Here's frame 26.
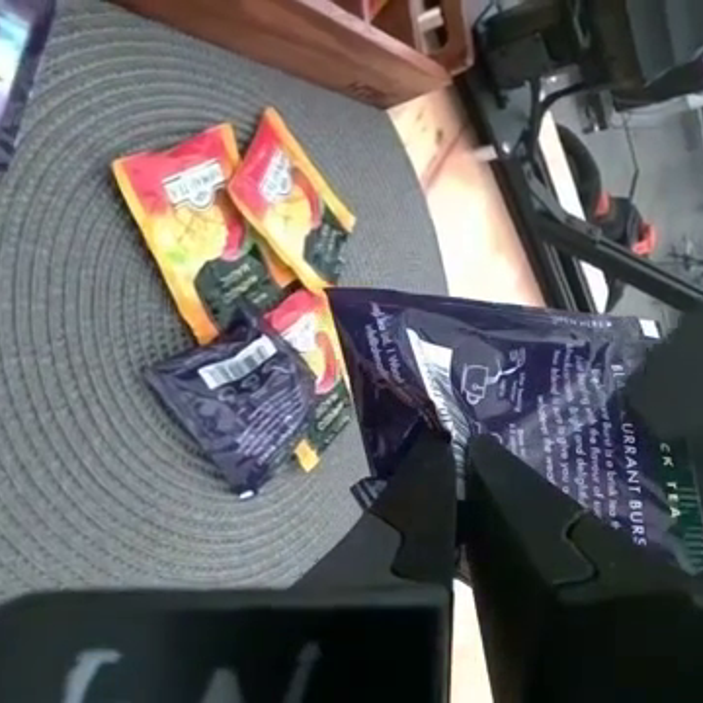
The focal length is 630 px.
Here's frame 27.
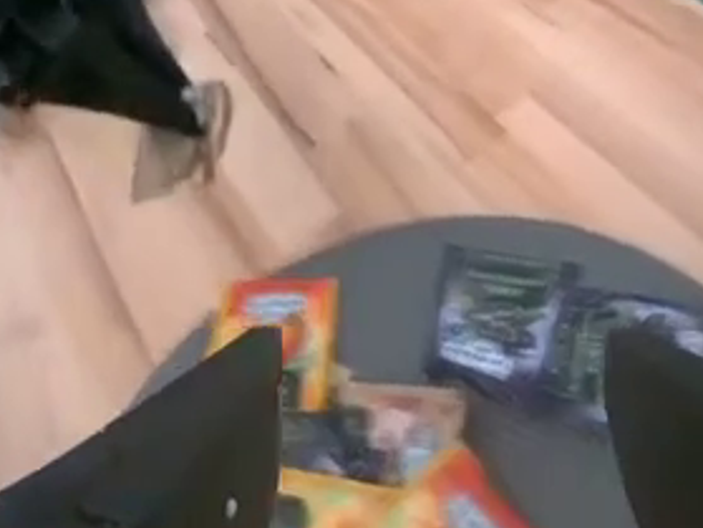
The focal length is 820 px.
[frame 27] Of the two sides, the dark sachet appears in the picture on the right.
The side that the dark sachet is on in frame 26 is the left.
